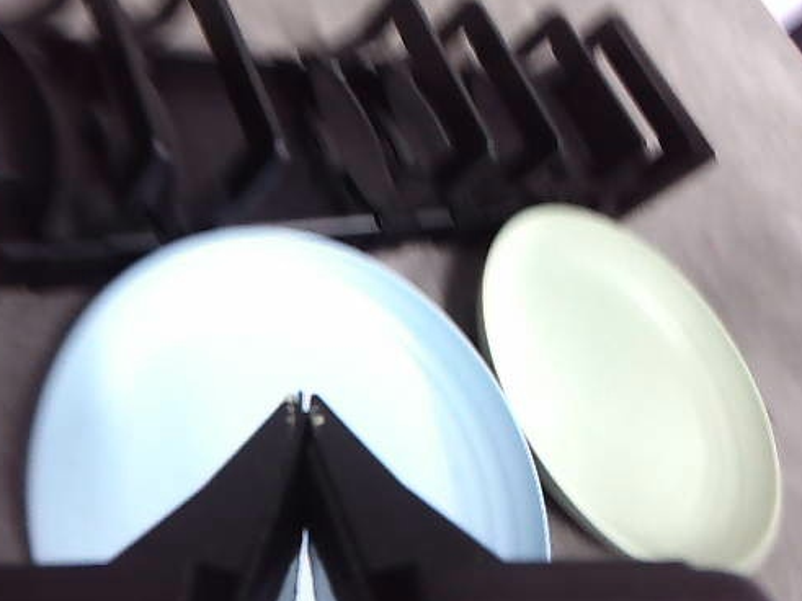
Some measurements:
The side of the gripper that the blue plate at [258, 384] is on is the left.
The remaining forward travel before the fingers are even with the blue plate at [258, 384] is sixteen centimetres.
